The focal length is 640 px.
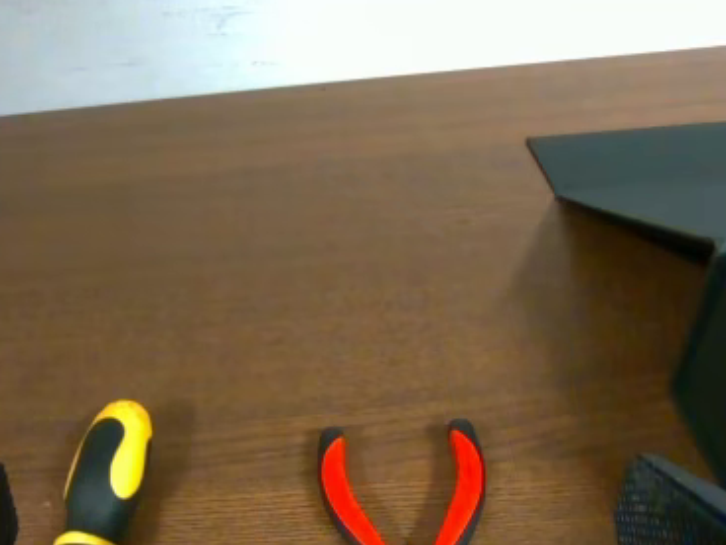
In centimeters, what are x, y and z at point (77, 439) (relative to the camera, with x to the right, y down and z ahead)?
(-13.4, 7.9, 29.3)

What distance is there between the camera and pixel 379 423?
0.295 metres

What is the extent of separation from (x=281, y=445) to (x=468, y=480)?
0.084 m

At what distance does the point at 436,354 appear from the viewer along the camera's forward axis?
327 mm

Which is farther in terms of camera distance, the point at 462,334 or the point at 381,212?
the point at 381,212

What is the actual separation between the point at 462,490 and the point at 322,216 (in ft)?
0.731

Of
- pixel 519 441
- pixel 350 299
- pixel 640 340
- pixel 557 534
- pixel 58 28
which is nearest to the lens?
pixel 557 534

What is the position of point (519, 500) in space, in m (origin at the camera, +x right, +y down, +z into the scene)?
(0.063, 0.092, 0.264)

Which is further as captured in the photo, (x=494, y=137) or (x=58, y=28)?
(x=58, y=28)

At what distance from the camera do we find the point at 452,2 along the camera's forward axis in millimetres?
569

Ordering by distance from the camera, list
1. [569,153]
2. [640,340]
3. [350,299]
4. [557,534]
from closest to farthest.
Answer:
1. [557,534]
2. [640,340]
3. [350,299]
4. [569,153]

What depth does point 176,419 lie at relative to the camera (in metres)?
0.300

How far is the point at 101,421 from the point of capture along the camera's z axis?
261 mm

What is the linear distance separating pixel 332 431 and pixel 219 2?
42.4 centimetres

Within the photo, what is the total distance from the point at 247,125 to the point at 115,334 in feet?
0.838

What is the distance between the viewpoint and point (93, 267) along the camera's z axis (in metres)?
0.396

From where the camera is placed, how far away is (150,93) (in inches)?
23.42

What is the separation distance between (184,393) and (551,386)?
6.97 inches

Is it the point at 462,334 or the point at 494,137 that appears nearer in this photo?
the point at 462,334

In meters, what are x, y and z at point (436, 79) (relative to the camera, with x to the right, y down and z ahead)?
(0.067, -0.177, 0.594)

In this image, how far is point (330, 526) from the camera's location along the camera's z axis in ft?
0.844

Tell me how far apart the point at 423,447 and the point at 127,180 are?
1.052ft

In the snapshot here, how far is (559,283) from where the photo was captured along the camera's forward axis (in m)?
0.366
